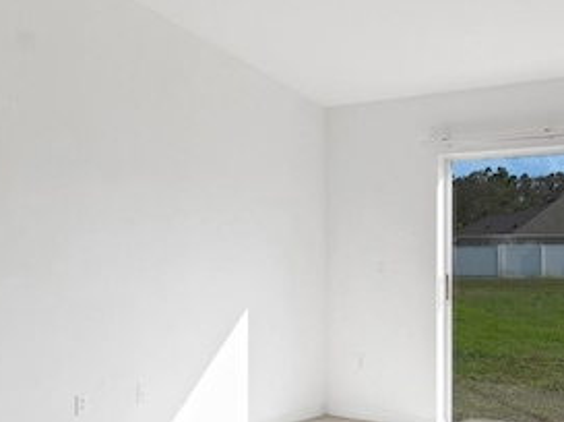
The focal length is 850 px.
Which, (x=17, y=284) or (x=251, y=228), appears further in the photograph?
(x=251, y=228)

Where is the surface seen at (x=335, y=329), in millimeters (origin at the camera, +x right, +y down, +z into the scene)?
(423, 930, 6554)

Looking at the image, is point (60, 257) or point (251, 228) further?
point (251, 228)

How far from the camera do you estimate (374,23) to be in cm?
506

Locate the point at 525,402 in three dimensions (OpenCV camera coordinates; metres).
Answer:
(1.74, 1.36, 5.89)

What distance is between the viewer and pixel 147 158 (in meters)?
5.26

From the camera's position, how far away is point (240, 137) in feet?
19.4

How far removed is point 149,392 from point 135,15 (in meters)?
2.28

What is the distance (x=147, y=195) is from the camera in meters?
5.25

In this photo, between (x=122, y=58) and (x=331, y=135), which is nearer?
(x=122, y=58)

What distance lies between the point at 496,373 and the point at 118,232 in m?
2.93

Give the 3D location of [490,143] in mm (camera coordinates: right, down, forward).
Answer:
(1413, -451, 5677)

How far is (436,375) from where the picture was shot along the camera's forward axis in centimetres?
594

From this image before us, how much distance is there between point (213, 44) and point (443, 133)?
1.69 meters

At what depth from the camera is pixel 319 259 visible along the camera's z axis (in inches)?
259

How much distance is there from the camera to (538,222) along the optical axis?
224 inches

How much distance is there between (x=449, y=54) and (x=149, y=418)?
9.61 ft

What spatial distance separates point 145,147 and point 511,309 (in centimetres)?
280

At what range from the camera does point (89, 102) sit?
4.93m

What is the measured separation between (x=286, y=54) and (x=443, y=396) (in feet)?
8.62

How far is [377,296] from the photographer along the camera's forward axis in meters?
6.29
